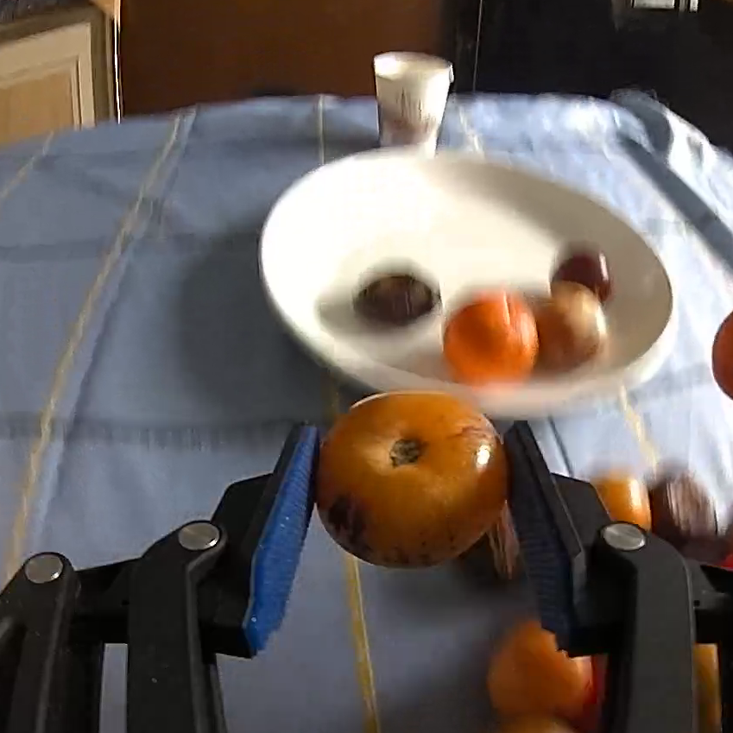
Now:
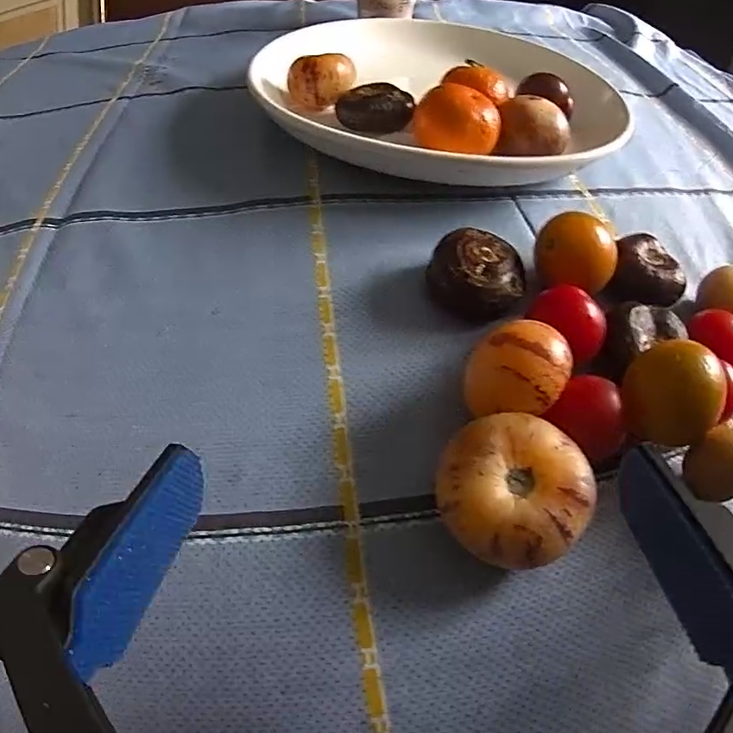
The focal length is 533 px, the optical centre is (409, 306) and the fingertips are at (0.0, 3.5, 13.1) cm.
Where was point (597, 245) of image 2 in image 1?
[630, 505]
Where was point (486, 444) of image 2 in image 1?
out of view
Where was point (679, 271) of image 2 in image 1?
[711, 506]
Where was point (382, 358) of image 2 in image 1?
[409, 639]
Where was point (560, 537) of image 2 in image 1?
out of view
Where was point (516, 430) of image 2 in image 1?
out of view
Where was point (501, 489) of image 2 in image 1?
out of view
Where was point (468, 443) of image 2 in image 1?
out of view
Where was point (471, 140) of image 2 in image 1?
[507, 366]
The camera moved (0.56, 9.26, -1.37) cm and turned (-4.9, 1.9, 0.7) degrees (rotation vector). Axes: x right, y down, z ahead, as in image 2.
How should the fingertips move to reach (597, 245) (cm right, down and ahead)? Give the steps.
In image 1: (630, 505)
Lens distortion: too large to triangulate
Estimated depth ≈ 21.3 cm
Right of the camera ≈ 7.9 cm
Down from the camera ≈ -2.5 cm
From the fingertips = (right, down, depth) - fingertips = (7.9, -2.5, 21.3) - (0.0, 3.5, 13.1) = (7.9, -6.0, 8.2) cm
Would the fingertips close on that exact spot? no
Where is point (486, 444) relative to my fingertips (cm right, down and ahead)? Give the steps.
In image 1: out of view, so can't triangulate
Estimated depth ≈ 14.5 cm
Right of the camera ≈ 2.2 cm
Down from the camera ≈ 3.9 cm
From the fingertips = (right, down, depth) - fingertips = (2.2, 3.9, 14.5) - (0.0, 3.5, 13.1) = (2.2, 0.4, 1.4) cm
Would the fingertips close on that exact spot? maybe
